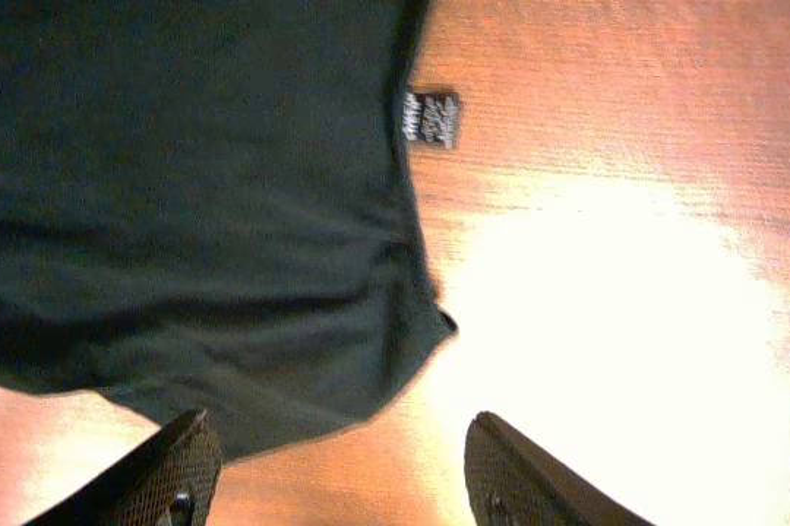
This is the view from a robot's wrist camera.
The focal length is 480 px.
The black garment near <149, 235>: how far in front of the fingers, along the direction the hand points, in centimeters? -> 13.9 centimeters
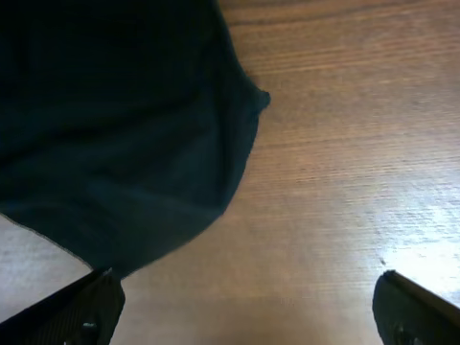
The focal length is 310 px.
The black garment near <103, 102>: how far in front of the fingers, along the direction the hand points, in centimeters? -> 12.7 centimeters
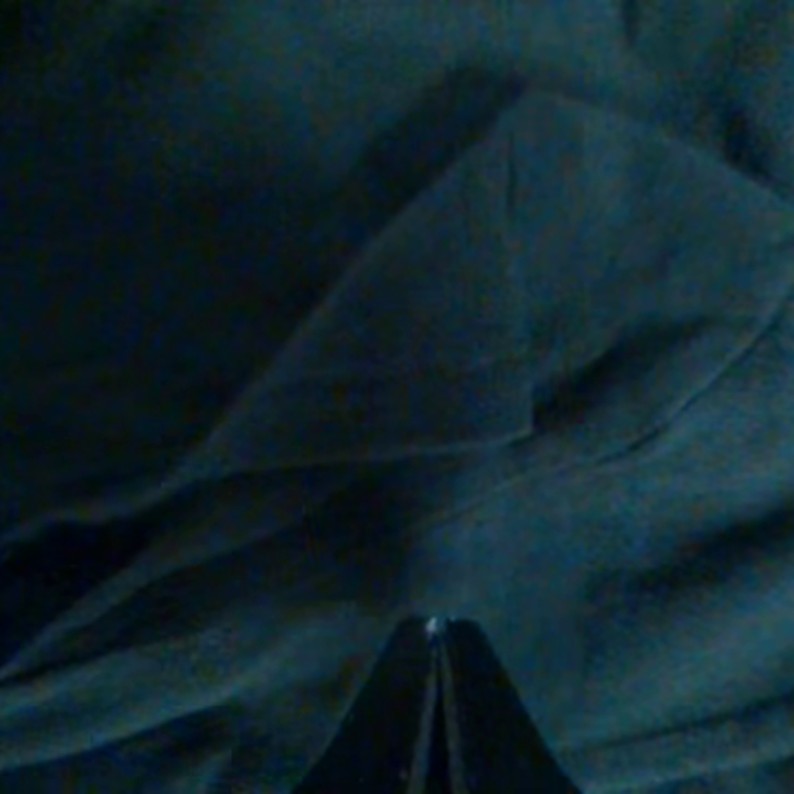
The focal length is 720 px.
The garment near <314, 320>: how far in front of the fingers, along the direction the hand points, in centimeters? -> 6.3 centimeters
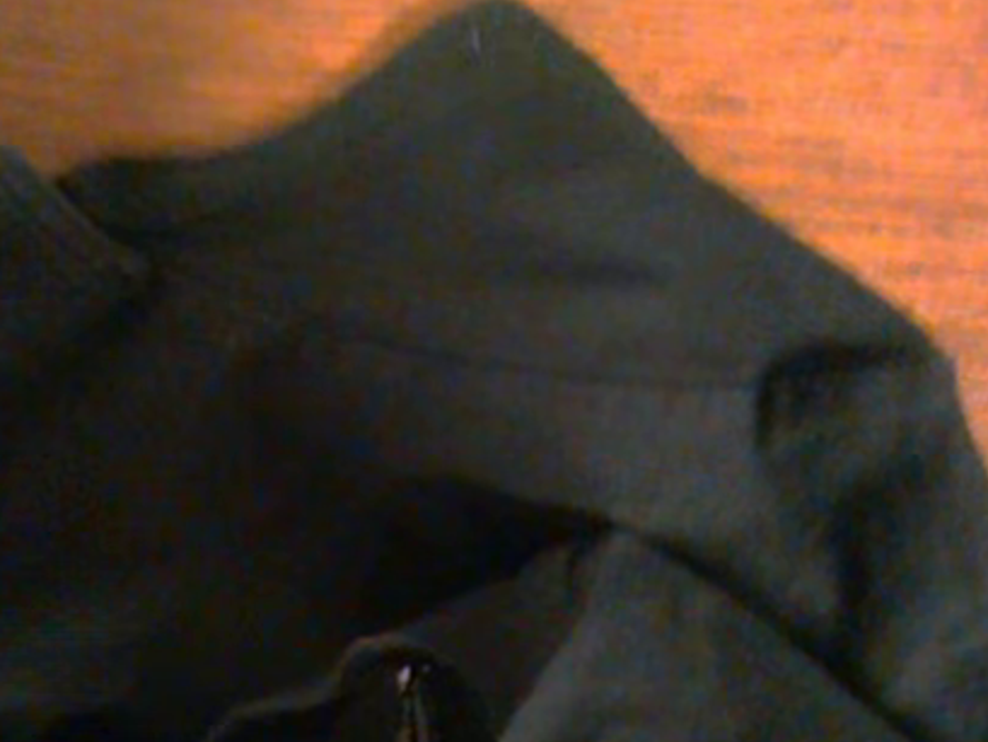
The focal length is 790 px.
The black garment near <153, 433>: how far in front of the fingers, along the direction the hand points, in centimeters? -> 7.1 centimeters
